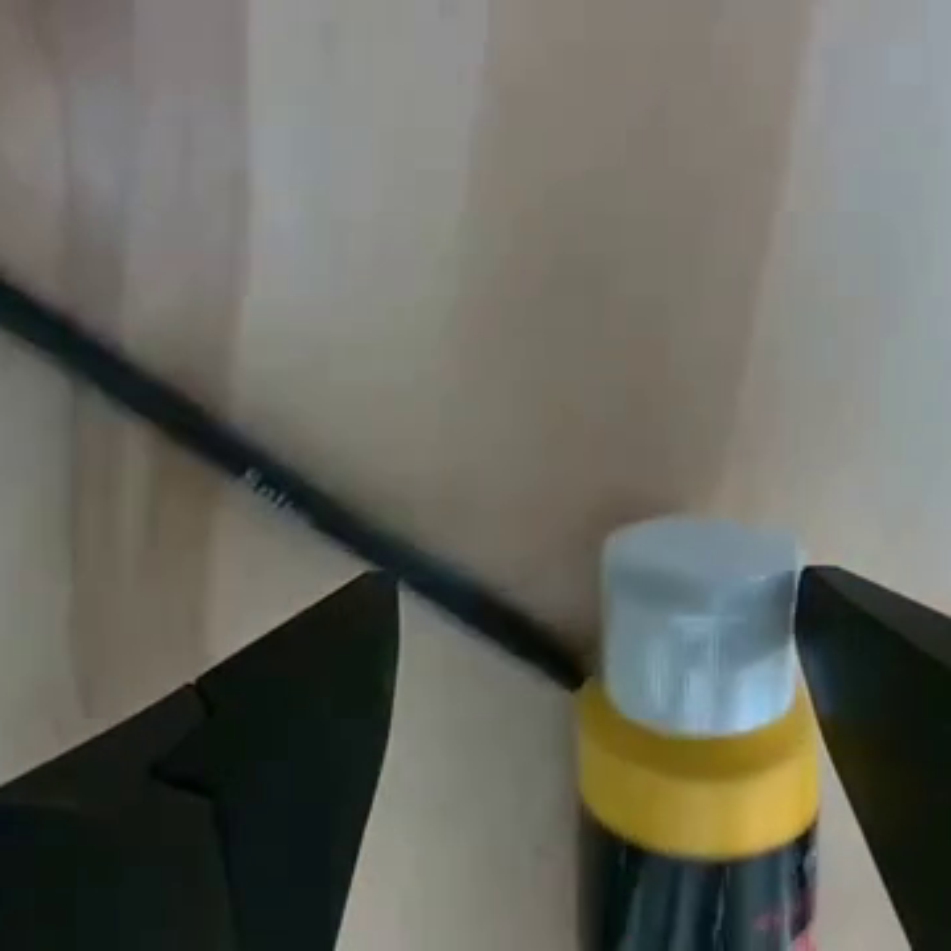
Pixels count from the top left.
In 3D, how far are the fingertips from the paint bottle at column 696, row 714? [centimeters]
My estimate: 1.9 cm.

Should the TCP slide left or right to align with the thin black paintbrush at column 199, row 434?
Looks like left.

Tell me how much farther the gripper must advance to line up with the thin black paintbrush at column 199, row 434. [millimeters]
Looks like 19 mm.

